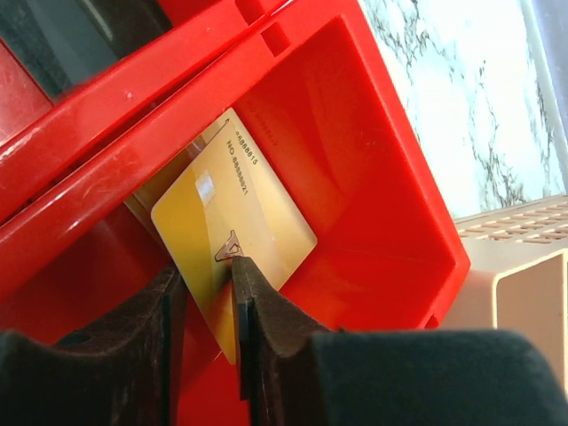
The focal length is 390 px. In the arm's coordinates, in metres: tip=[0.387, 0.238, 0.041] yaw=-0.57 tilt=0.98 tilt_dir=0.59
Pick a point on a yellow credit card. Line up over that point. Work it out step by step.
Yellow credit card: at (226, 212)
Spot straight below the gripper: (204, 261)
Gap right in the picture ≈ 0.013 m
Gap up in the picture ≈ 0.019 m
Picture right, in the arm's axes = (cos(yaw), sin(yaw)) = (cos(-0.57), sin(-0.57)) = (0.842, -0.540)
Picture up, in the arm's axes = (-sin(yaw), cos(yaw)) = (0.540, 0.842)
Move = gap right × picture right + gap up × picture up = 0.013 × (0.842, -0.540) + 0.019 × (0.540, 0.842) = (0.021, 0.009) m
Goal = tip + move = (0.387, 0.238) + (0.021, 0.009) = (0.408, 0.247) m
Distance to move = √(0.021² + 0.009²) = 0.023 m
Lined up to begin with (within 0.02 m)? 0.023 ≥ 0.02, so no
